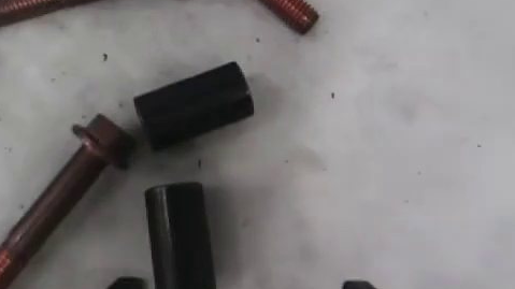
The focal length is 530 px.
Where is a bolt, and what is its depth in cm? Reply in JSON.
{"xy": [38, 225], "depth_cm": 15.9}
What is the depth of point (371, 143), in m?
0.176
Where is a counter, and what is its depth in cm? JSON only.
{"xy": [430, 156], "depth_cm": 17.6}
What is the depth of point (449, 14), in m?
0.182
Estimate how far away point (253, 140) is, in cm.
17.5
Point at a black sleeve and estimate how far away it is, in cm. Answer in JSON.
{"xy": [180, 243], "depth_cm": 15.6}
